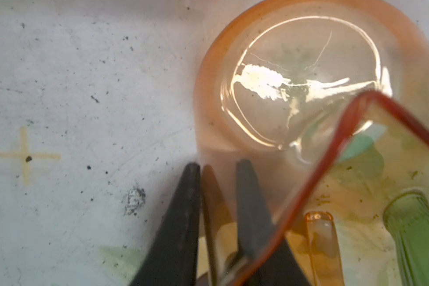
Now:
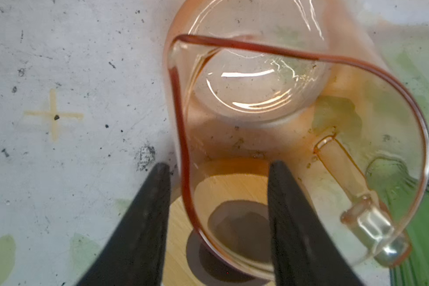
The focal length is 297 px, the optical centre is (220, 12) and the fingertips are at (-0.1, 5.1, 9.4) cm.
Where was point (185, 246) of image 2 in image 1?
out of view
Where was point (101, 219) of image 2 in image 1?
[82, 268]
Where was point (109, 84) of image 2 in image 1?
[91, 120]
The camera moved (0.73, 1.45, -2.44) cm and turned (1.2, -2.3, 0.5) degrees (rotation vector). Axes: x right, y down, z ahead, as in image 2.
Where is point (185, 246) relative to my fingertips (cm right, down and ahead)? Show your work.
In image 1: out of view, so can't triangulate
Depth by eye ≈ 16.8 cm
Right of the camera ≈ -2.0 cm
Down from the camera ≈ 12.4 cm
Offset = (right, down, depth) − fingertips = (-2.0, 12.4, 16.8) − (-0.1, 5.1, 9.4) = (-1.9, 7.3, 7.4) cm
Is that point where the fingertips would close? no
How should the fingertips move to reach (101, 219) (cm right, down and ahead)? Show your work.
In image 1: (82, 268)
Lens distortion: small
Corrected for the turn = (82, 268) rotated by (-1.2, 2.3, -0.5) degrees = (96, 276)
Parallax in y = 276 − 219 = 57 px
Pixels from centre = 276 − 12 = 264 px
Depth = (focal length × move down − pixels from centre × move ahead) / parallax = (297 × 1.45 − 264 × (-2.44)) / 57 = (430.65 − (-644.16)) / 57 = 1074.81 / 57 = 18.9 cm
Right of the camera ≈ -7.6 cm
Down from the camera ≈ 12.4 cm
Offset = (right, down, depth) − fingertips = (-7.6, 12.4, 18.9) − (-0.1, 5.1, 9.4) = (-7.5, 7.3, 9.5) cm
Is that point where the fingertips would close? no
